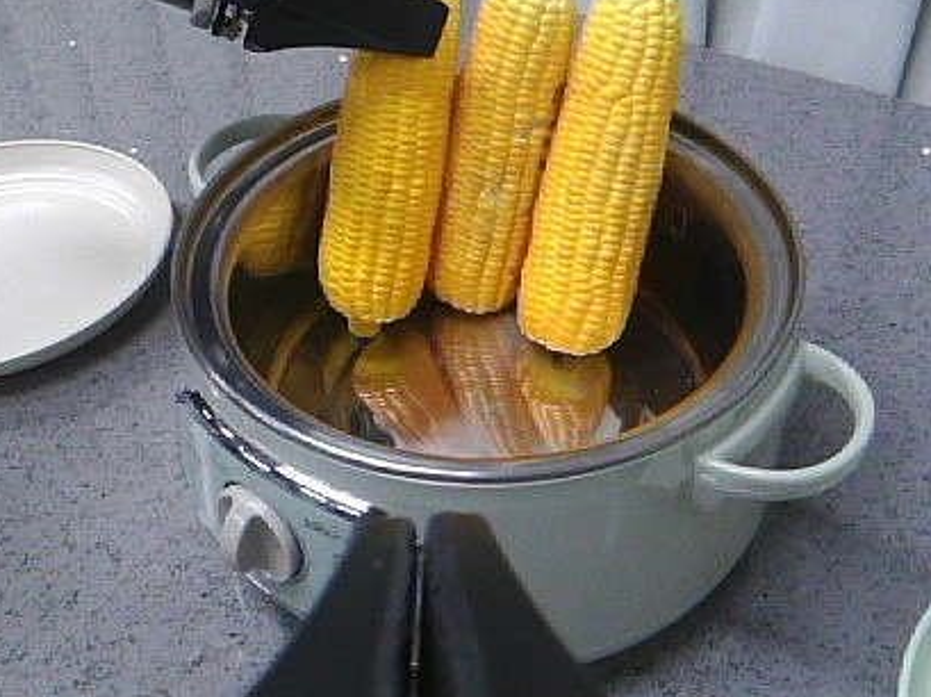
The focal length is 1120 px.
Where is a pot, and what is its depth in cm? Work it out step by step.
Position in the image: (618, 468)
Endpoints: (183, 372), (870, 395)
Span in the image = sqrt((870 - 183)^2 + (395 - 372)^2) = 687 px
True span: about 23.5 cm
Distance from the camera = focal length * true span / span in the image = 1120 * 23.5 / 687 = 38.3 cm
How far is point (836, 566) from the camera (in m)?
0.47
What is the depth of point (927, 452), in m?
0.51
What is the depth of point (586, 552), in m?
0.37
